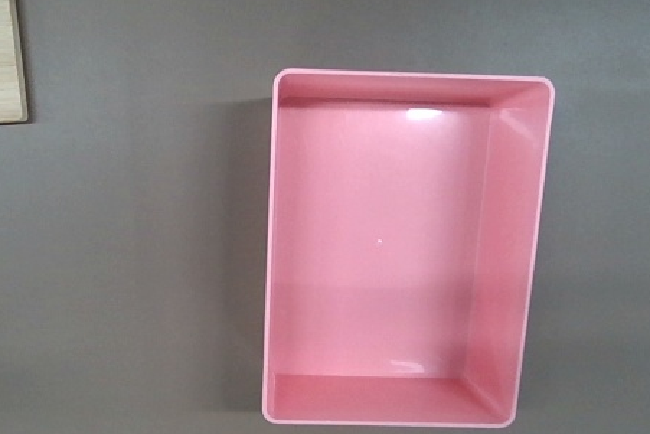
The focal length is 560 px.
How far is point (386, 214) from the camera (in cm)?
58.9
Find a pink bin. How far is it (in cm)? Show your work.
Pixel: (519, 250)
Edge pixels: (266, 245), (534, 255)
Size in the image = √((534 - 266)² + (255 - 245)²) = 268 px
True size ≈ 25.7 cm
Depth = focal length × true size / size in the image = 560 × 25.7 / 268 = 53.7 cm
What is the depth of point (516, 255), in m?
0.522
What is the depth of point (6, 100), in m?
0.557
